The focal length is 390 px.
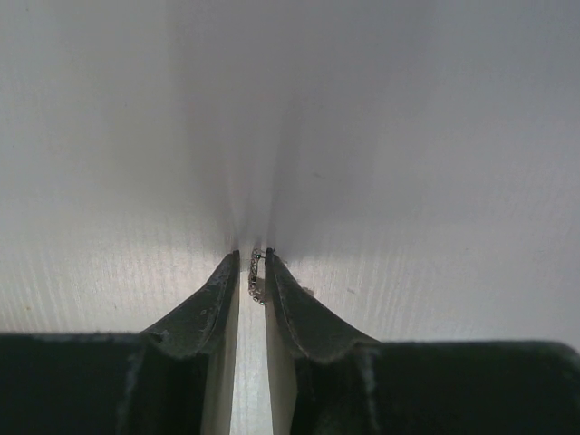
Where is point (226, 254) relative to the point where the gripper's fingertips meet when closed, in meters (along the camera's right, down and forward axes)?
(-0.010, -0.003, 0.001)

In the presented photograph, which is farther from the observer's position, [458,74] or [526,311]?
[526,311]

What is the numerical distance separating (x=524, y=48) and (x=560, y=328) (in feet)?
0.379

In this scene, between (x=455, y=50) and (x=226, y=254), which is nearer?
(x=455, y=50)

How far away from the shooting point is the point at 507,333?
6.76 inches

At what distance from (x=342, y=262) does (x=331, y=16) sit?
0.086m

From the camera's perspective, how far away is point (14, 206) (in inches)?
5.42

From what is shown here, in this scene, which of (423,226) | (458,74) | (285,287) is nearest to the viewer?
(285,287)

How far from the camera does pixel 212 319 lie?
0.274 ft

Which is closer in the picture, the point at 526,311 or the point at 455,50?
the point at 455,50

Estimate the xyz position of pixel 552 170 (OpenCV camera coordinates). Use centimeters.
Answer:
(9.1, -1.6, 14.3)

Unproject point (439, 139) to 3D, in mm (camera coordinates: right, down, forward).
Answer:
(50, -26, 136)

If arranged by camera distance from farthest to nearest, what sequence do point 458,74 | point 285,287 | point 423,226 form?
point 423,226 → point 458,74 → point 285,287

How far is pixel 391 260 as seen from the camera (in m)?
0.154

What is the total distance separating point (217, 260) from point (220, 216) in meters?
0.019

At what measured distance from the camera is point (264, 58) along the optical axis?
4.83 inches

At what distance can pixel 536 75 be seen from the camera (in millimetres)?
130

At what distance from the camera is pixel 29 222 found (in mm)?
141

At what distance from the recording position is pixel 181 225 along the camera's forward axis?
0.144 metres

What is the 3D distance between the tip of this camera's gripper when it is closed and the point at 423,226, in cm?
6.5

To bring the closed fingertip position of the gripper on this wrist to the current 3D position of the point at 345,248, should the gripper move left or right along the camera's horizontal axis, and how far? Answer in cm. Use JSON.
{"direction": "right", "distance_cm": 3.6}

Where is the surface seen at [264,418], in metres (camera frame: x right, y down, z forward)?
(-0.013, 0.097, 0.187)

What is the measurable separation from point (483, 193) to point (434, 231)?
2.1cm

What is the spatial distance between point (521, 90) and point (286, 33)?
0.254ft

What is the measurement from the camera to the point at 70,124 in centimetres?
12.7

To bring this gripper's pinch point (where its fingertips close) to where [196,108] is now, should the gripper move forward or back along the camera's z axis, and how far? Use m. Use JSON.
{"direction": "back", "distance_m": 0.021}

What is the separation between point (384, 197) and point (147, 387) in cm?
12.2
